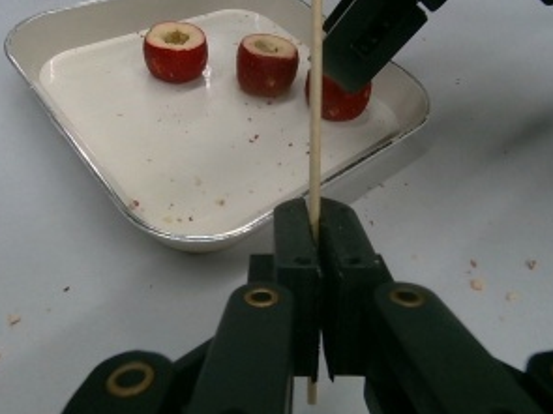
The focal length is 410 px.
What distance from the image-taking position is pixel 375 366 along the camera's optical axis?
0.072m

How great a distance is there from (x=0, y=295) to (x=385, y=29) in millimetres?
153

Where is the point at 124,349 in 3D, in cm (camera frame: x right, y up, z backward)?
(-4.4, -4.2, -11.7)

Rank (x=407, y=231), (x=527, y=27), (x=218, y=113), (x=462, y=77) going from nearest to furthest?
(x=407, y=231) → (x=218, y=113) → (x=462, y=77) → (x=527, y=27)

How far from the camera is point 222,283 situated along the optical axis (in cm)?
13.5

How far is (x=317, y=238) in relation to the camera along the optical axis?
0.294 ft

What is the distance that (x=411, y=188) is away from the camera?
178 millimetres

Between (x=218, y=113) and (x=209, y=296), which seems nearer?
(x=209, y=296)

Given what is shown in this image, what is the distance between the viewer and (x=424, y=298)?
0.068m

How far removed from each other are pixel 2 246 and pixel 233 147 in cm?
9.1

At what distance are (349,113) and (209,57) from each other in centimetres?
7.9

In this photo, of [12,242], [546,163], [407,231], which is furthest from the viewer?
[546,163]

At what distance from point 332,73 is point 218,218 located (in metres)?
0.070

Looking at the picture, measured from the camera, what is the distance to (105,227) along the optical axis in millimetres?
141

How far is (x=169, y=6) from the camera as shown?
0.220 meters

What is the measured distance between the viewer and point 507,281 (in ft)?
0.507

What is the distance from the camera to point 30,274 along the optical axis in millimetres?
126

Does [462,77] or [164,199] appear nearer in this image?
[164,199]

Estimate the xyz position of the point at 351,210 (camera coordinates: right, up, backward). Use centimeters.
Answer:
(1.7, -0.1, -9.3)

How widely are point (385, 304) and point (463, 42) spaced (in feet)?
0.866

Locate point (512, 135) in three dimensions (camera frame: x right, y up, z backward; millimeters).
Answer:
(123, 37, -214)

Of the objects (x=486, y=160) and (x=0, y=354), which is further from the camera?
(x=486, y=160)

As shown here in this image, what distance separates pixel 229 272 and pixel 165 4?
0.161 meters
